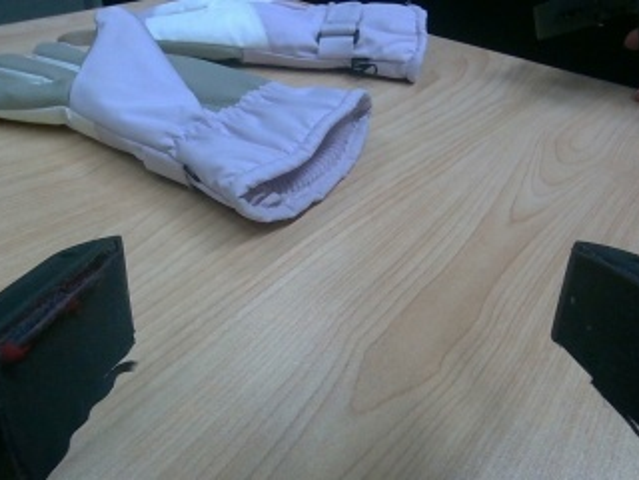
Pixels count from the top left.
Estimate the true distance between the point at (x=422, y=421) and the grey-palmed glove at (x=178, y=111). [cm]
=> 17.2 cm.
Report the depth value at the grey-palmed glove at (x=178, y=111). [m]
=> 0.209 m.
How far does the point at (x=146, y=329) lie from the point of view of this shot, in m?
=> 0.149 m.
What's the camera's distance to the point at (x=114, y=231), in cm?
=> 18.7 cm.
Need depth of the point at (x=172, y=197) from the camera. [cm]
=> 20.9 cm.
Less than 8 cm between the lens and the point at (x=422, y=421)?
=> No.
